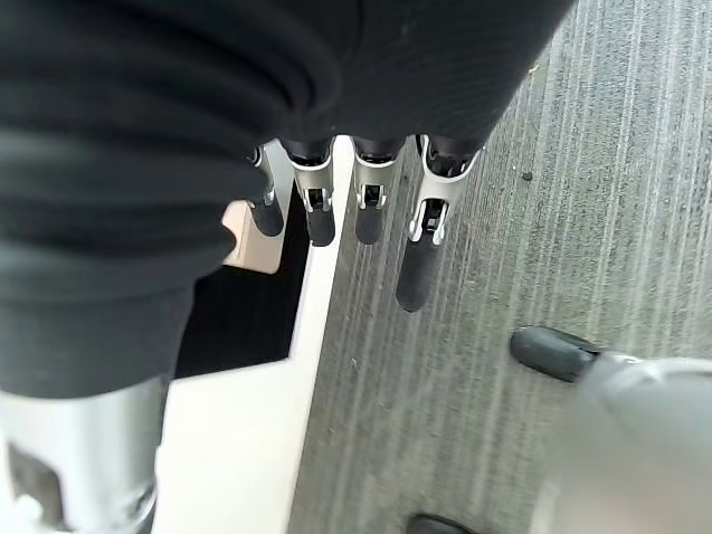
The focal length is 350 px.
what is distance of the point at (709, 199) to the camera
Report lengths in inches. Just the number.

19.5

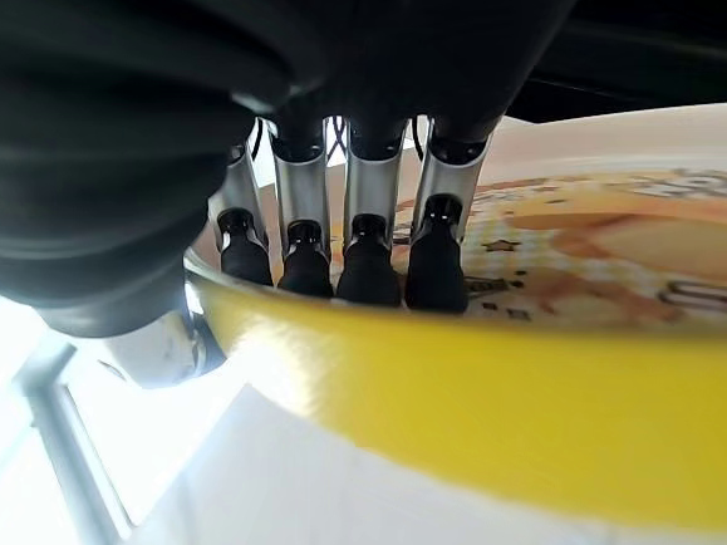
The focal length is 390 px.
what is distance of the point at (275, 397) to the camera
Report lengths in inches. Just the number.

3.7

